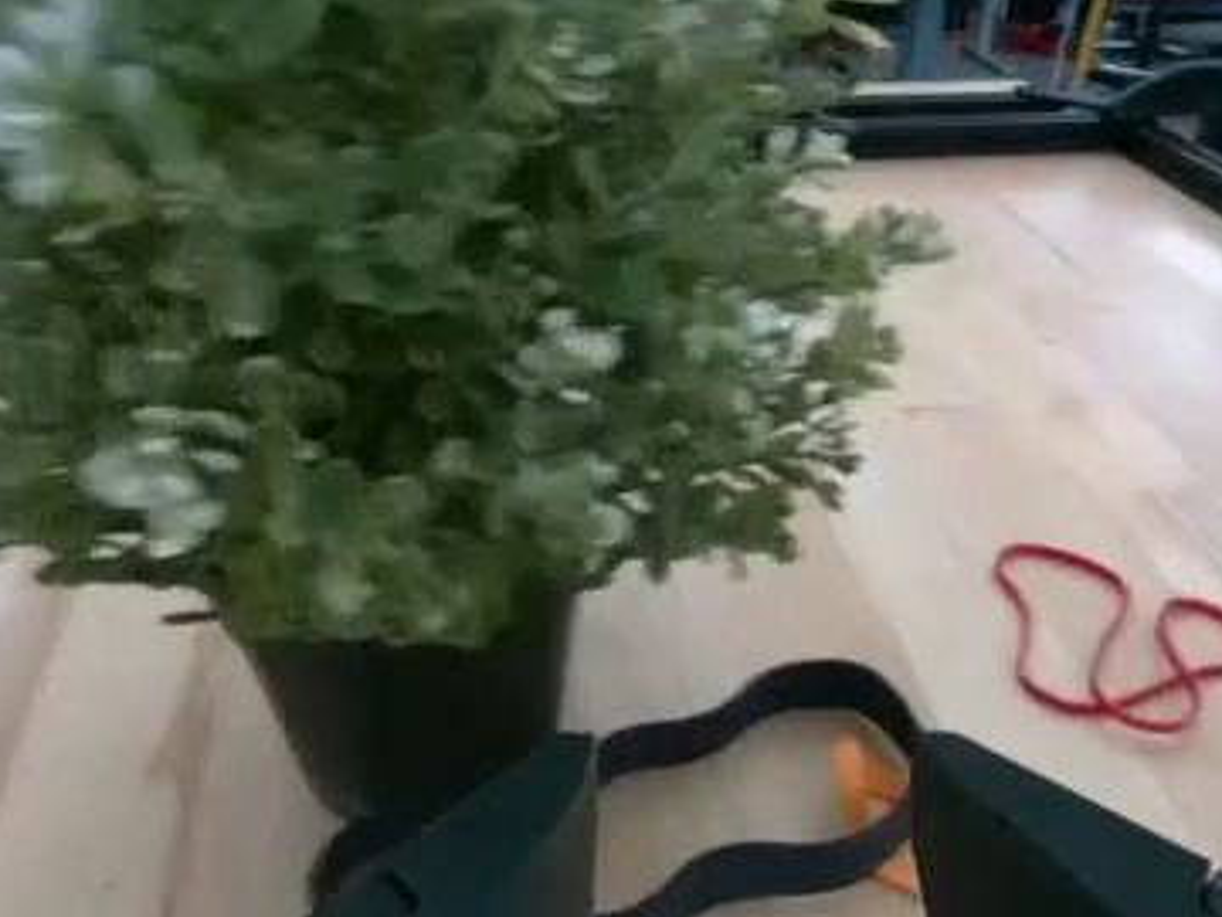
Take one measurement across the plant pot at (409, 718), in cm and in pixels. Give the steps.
Actual span ≈ 6.0 cm
Edge pixels: (289, 734), (558, 696)
Apparent span = √((558 − 289)² + (734 − 696)²) = 272 px
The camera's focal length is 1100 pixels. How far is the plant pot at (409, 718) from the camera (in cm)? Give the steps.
Depth = focal length × actual span / apparent span = 1100 × 6.0 / 272 = 24.3 cm
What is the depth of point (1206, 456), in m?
0.40
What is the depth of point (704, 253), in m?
0.15
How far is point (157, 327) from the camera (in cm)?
13.6
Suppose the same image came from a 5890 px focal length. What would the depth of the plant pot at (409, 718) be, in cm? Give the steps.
Depth = focal length × actual span / apparent span = 5890 × 6.0 / 272 = 129.9 cm
